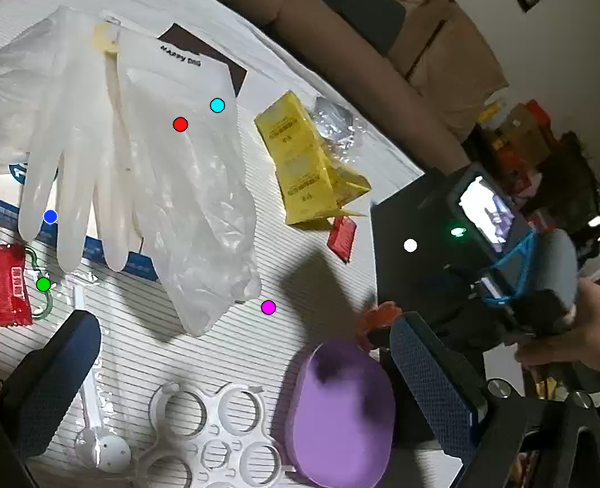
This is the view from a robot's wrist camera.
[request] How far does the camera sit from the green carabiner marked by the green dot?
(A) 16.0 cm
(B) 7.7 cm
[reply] A
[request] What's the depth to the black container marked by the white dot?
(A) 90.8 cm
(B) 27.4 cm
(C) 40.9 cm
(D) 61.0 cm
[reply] C
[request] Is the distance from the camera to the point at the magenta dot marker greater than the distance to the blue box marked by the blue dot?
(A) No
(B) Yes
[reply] B
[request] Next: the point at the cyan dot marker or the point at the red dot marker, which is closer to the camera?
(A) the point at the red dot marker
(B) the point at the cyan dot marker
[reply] A
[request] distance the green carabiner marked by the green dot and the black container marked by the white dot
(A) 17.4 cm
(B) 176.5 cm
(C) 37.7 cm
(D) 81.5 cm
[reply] C
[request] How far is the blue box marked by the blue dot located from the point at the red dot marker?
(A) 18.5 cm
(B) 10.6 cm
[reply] B
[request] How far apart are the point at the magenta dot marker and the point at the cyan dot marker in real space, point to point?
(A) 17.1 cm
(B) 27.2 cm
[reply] A
